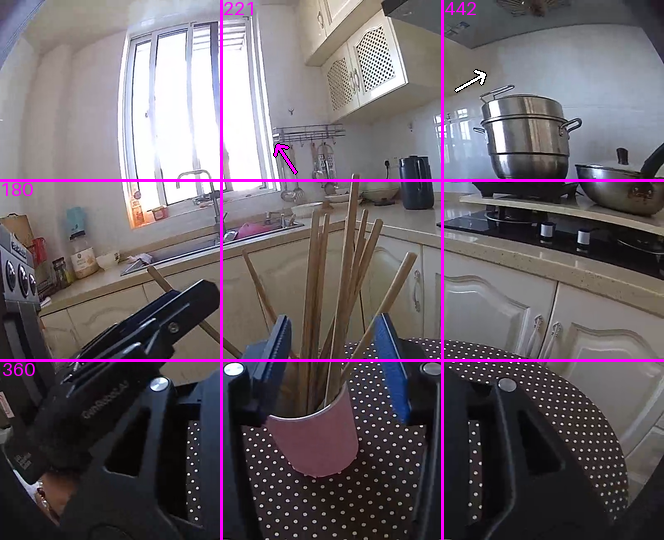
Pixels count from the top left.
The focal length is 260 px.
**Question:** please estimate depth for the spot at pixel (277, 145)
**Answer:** ~1.41 m.

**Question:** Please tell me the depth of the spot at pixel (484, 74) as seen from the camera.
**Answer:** ~0.77 m.

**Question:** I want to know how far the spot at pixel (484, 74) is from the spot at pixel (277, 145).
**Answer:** ~1.20 m.

